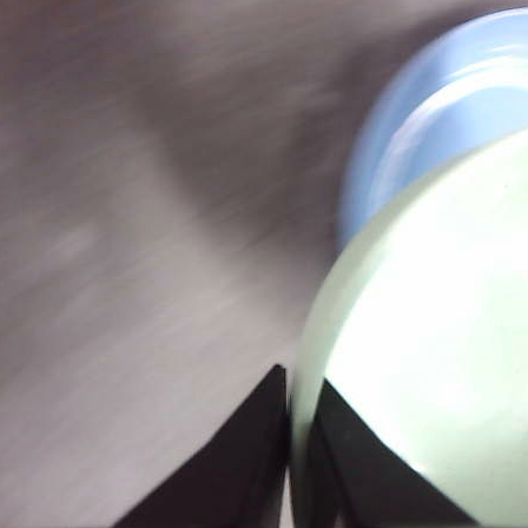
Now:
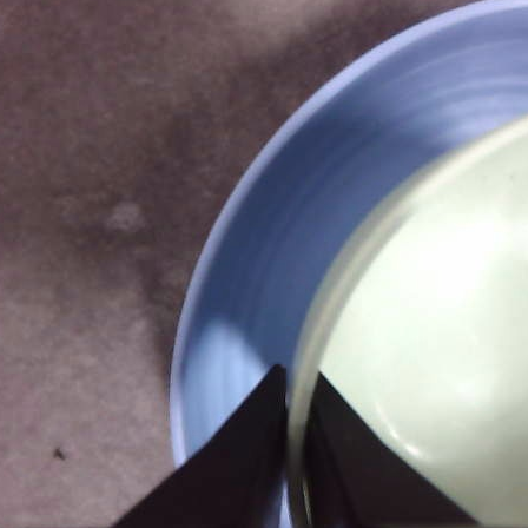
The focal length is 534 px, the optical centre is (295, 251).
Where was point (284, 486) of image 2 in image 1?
on the gripper
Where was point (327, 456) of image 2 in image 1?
on the gripper
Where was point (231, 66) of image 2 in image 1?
[369, 38]
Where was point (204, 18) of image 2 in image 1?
[359, 12]
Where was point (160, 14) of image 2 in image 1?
[338, 6]
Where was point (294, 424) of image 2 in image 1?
moved
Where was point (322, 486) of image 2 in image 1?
on the gripper
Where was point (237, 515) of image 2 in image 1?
on the gripper
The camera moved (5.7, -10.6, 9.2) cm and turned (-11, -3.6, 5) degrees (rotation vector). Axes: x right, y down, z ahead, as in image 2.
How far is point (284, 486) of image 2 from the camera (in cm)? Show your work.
Same point in image 1: it moves with the camera, so can't triangulate
Depth ≈ 10.2 cm
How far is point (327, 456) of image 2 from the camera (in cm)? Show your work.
Same point in image 1: it moves with the camera, so can't triangulate
Depth ≈ 8.3 cm
